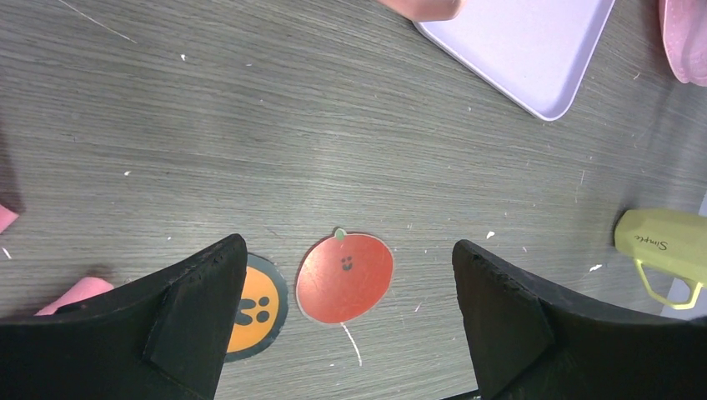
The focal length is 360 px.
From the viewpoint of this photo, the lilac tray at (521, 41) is 32 centimeters away.
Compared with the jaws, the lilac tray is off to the right.
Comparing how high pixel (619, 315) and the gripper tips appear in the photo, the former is lower.
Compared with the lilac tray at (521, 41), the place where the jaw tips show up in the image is lower.
